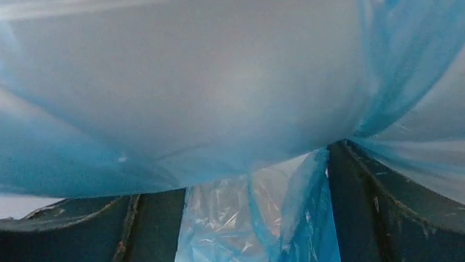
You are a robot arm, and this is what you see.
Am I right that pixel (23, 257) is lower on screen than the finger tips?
Yes.

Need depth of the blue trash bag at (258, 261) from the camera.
~5.6 inches.

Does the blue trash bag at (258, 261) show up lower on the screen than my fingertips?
Yes.

